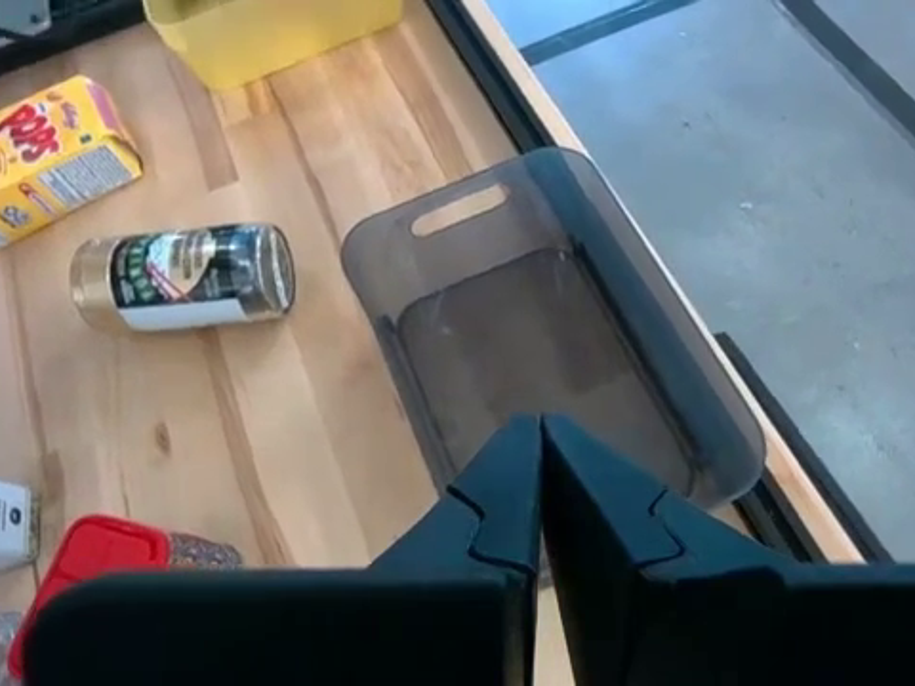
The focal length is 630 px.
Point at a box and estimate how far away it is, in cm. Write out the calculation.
Location: (39, 159)
Edge pixels: (1, 111), (52, 222)
Size in pixels = √((52 - 1)² + (222 - 111)²) = 122 px
True size ≈ 8.3 cm
Distance = focal length · true size / size in pixels = 630 · 8.3 / 122 = 42.9 cm
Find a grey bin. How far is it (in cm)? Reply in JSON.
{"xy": [525, 307], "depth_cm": 38.1}
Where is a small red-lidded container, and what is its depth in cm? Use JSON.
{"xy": [109, 544], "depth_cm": 26.2}
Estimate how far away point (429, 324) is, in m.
0.38
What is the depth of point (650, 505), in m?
0.07
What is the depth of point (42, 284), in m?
0.42
